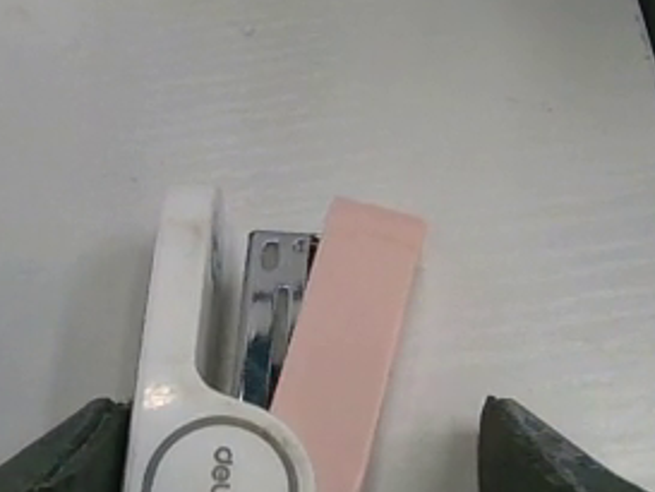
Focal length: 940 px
What is the true 3D distance from the point at <22, 260> to the point at <457, 73>? 89 millimeters
The point at <430, 212> — depth? 171 millimeters
Can you measure the point at <430, 212> to the point at <387, 452>? 45 millimeters
How much farther than the point at <387, 452> is the point at <238, 106> from the camera? 31 millimeters
Straight-line distance, the point at <315, 133> to the point at <238, 106>? 16 millimeters
What's the range from the camera to the point at <185, 20>? 192 millimeters
